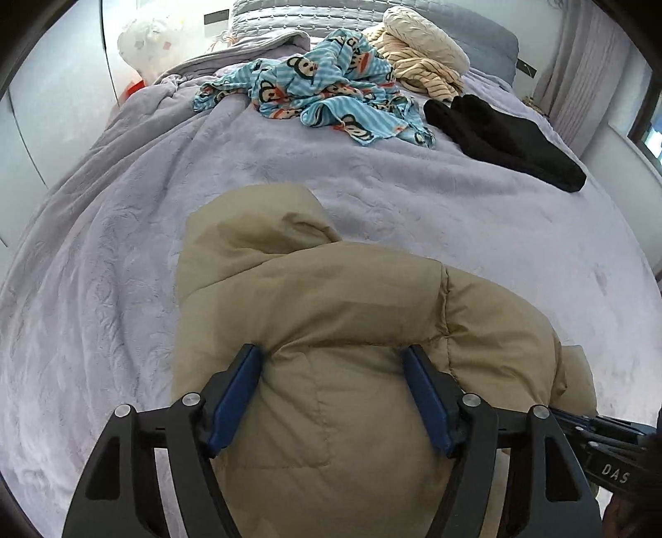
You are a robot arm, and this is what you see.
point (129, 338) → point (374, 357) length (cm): 21
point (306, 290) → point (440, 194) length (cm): 28
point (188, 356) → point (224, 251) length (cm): 6
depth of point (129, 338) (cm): 17
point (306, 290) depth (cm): 11
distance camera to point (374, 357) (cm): 11
